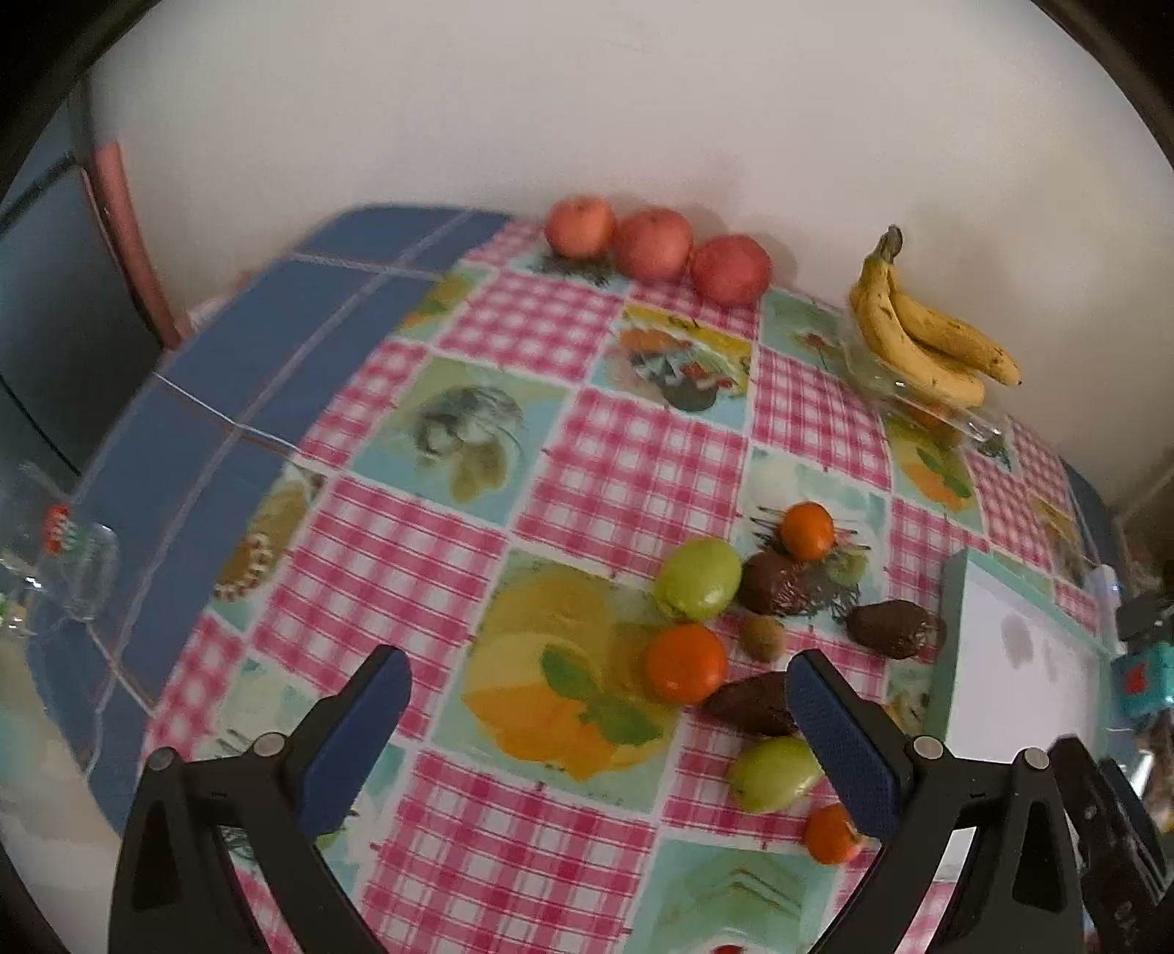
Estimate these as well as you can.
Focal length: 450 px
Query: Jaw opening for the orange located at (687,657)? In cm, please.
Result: 3.9 centimeters.
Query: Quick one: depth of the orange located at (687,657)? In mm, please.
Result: 196 millimeters.
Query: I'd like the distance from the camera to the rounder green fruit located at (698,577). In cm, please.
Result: 21.3 centimeters.
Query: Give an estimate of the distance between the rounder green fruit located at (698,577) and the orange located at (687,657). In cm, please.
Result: 4.0 centimeters.
